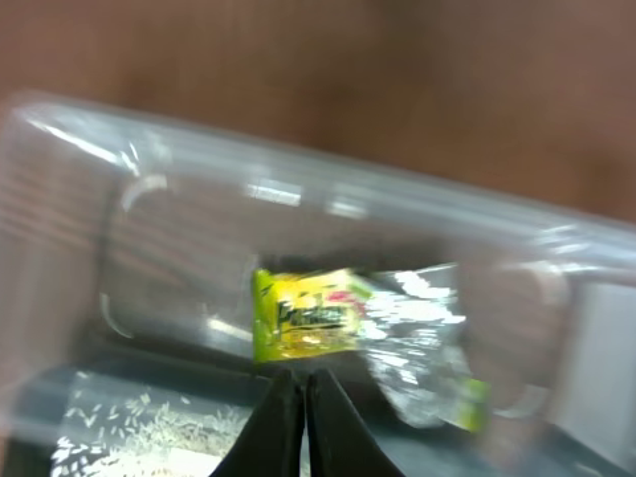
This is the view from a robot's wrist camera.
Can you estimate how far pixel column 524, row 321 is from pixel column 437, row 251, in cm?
7.3 cm
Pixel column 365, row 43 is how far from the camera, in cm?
28.2 cm
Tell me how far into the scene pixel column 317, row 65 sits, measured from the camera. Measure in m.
0.279 m
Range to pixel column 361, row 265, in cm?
27.8 cm
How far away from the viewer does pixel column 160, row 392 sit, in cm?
26.8 cm
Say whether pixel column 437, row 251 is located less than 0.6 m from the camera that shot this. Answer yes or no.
Yes
